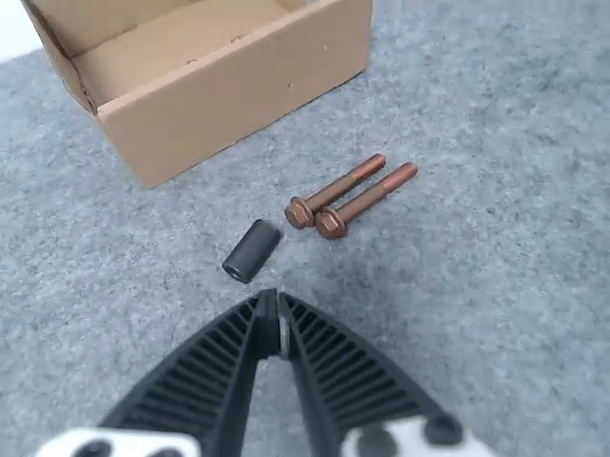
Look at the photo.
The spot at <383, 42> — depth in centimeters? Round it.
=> The depth is 35 centimetres.
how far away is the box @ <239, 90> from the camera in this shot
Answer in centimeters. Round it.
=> 27 centimetres or so.
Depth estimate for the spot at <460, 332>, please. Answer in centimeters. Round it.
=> The camera is 22 centimetres from the spot at <460, 332>.
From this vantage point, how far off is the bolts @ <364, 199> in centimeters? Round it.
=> The camera is 25 centimetres from the bolts @ <364, 199>.
